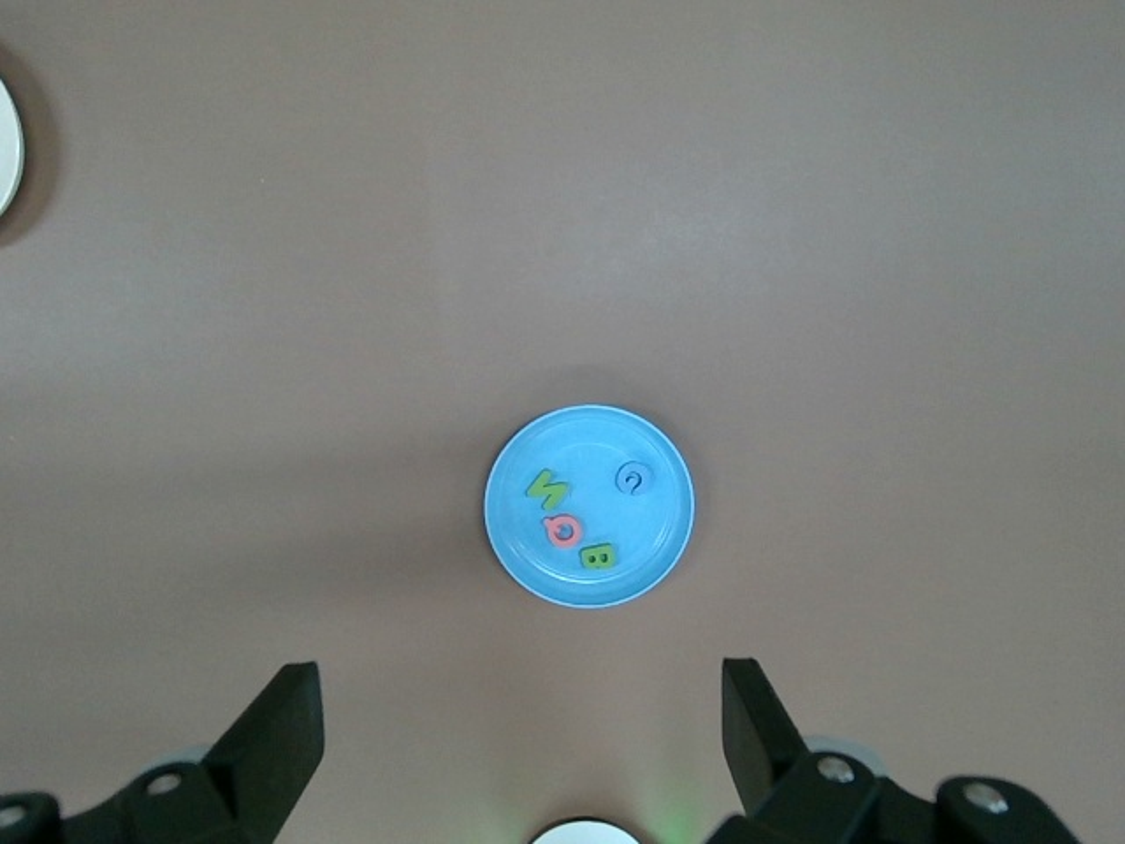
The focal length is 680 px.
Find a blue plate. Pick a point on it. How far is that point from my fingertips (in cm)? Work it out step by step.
Where the fingertips would meet: at (521, 672), depth ≈ 16.4 cm
Blue plate: at (587, 493), depth ≈ 66.5 cm
Forward = object depth − fingertip depth = 66.5 − 16.4 = 50.1 cm
Right of the fingertips ≈ 3.2 cm
Down from the fingertips ≈ 0.7 cm
Total distance = √(forward² + right² + down²) = √(50.1² + 3.2² + 0.7²) = 50.2 cm
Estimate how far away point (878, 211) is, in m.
0.633
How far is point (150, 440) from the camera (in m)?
0.653
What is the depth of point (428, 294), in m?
0.638
